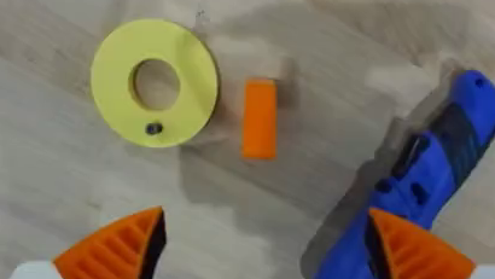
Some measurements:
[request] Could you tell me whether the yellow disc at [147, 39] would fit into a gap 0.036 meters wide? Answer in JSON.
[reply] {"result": false}
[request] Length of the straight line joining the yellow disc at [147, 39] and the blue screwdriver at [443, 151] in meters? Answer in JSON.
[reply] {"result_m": 0.220}
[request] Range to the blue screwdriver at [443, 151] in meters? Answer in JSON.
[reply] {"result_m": 0.310}
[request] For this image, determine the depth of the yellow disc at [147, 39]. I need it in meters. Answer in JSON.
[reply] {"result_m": 0.303}
